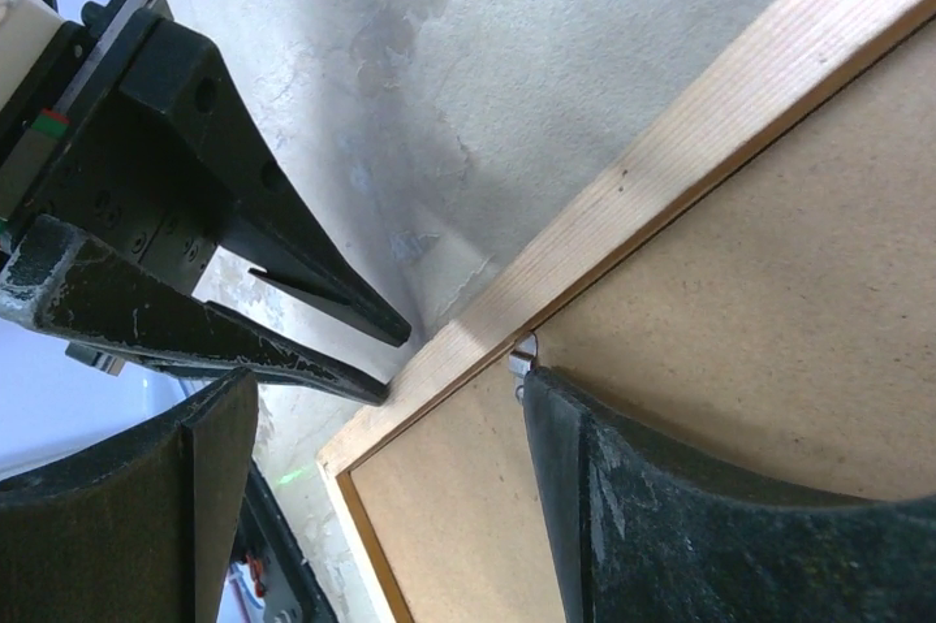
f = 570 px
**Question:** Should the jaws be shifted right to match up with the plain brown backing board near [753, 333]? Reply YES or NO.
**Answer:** YES.

